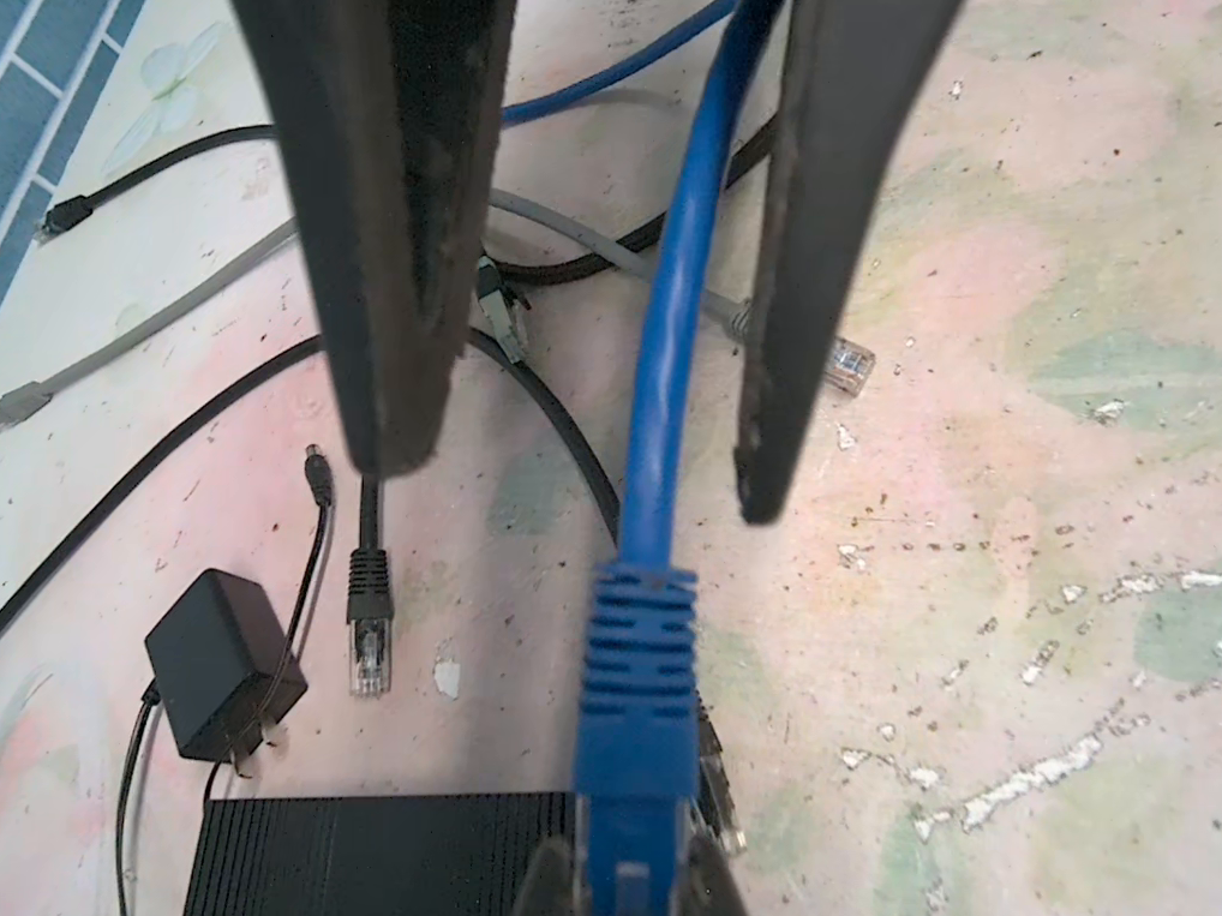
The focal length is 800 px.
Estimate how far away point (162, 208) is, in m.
0.466
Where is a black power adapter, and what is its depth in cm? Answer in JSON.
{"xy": [232, 683], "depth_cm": 25.6}
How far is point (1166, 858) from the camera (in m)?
0.160
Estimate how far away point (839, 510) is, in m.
0.218
